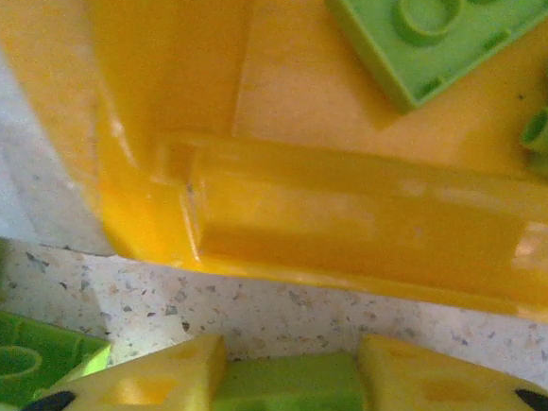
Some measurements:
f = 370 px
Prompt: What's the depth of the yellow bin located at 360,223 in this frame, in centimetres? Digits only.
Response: 5.1

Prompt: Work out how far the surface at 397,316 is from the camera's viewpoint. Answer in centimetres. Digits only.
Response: 9.2

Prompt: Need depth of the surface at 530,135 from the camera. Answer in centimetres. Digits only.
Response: 8.2

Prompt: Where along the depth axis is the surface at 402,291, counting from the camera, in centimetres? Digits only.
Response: 5.9

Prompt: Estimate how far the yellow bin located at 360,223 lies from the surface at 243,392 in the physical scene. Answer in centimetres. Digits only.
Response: 5.0

